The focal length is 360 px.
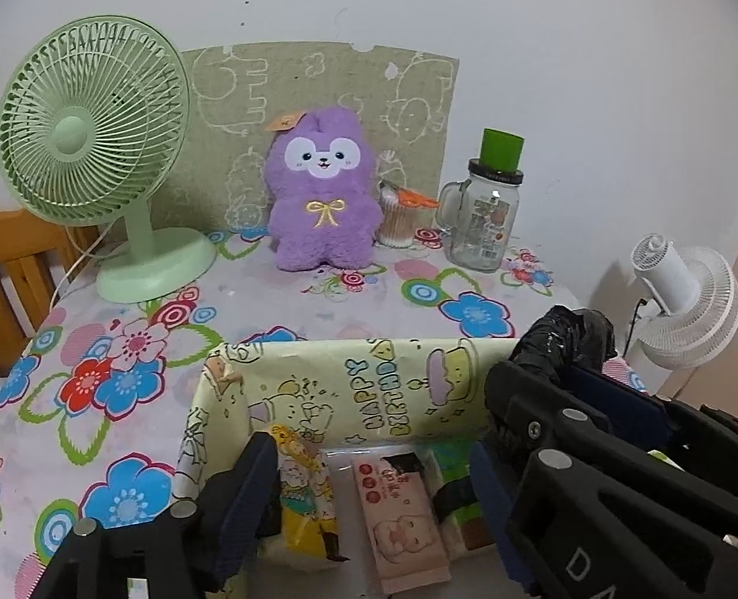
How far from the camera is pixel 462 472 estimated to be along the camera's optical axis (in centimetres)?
18.5

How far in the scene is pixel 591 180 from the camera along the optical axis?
559 millimetres

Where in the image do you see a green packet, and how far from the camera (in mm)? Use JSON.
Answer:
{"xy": [455, 474], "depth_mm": 184}

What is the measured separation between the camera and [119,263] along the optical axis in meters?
0.382

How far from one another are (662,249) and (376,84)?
553mm

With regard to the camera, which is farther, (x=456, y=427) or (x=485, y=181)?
(x=485, y=181)

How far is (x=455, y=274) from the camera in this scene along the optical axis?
0.449 meters

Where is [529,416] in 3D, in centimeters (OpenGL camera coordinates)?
(4.3, -3.0, -8.6)

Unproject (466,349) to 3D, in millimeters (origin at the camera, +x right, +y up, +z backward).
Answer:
(52, -26, -187)

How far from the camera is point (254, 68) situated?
0.395 metres

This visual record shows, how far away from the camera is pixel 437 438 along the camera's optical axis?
0.217 m

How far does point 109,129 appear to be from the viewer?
22.2 cm

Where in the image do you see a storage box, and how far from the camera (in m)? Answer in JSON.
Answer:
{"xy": [309, 380], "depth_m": 0.182}

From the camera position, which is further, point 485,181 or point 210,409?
point 485,181

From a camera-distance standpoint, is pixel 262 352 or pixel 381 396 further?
pixel 381 396

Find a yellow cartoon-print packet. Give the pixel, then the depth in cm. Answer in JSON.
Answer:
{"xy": [303, 499], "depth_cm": 15.0}

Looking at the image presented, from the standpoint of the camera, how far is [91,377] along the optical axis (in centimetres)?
25.5

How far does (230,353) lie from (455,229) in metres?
0.361

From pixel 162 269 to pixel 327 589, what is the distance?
37.2 cm

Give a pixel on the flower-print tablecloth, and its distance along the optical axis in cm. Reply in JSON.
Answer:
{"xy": [91, 380], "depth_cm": 25.3}

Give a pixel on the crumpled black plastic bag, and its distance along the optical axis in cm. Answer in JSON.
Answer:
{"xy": [567, 341], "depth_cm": 12.7}

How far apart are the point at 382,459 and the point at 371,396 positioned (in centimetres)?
4.9
